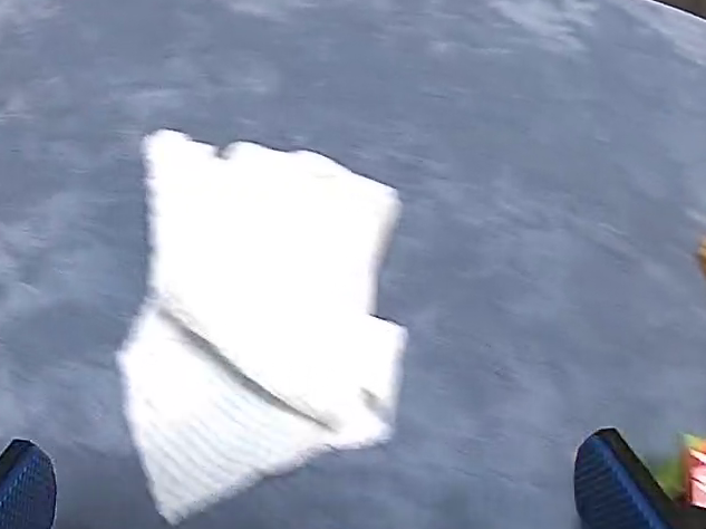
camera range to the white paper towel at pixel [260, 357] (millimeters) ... 179
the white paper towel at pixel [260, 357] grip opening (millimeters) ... 78
